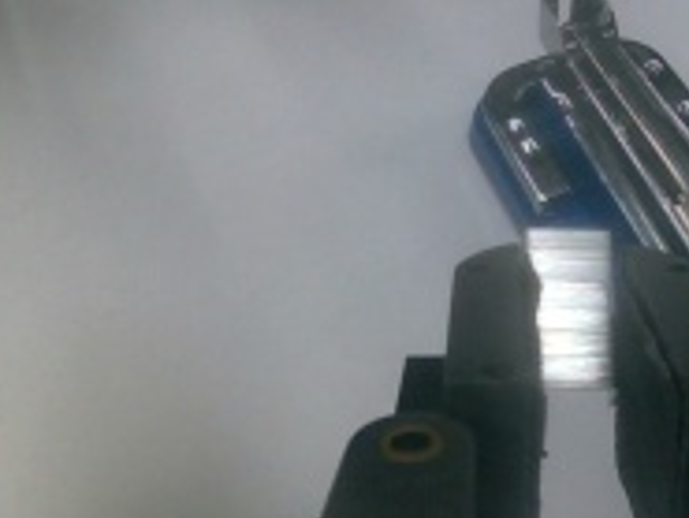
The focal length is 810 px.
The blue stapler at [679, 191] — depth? 16.7 cm.
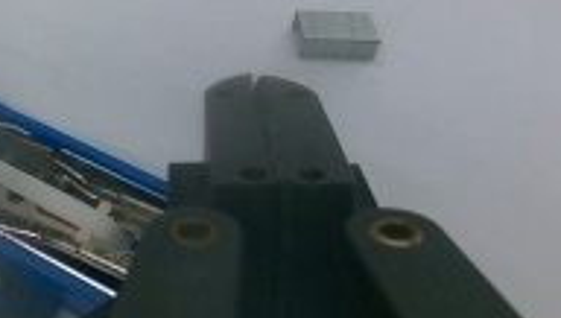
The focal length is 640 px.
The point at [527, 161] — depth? 18.4 cm.
